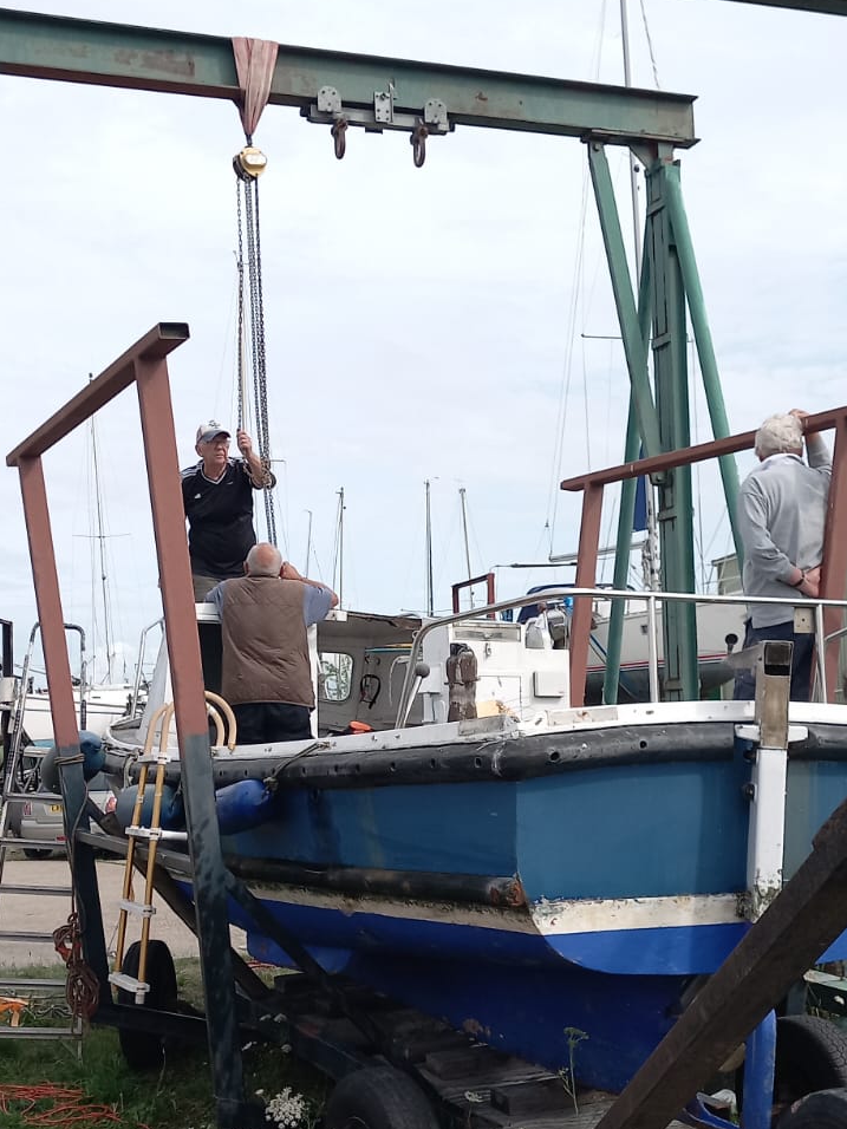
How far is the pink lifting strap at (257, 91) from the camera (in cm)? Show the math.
Endpoints: (240, 36), (252, 145)
Real span ≈ 39.2 cm
Apparent span = √((252 − 240)² + (145 − 36)²) = 110 px
Focal length ≈ 1500 px
Depth = focal length × real span ÷ apparent span = 1500 × 39.2 ÷ 110 = 534.5 cm
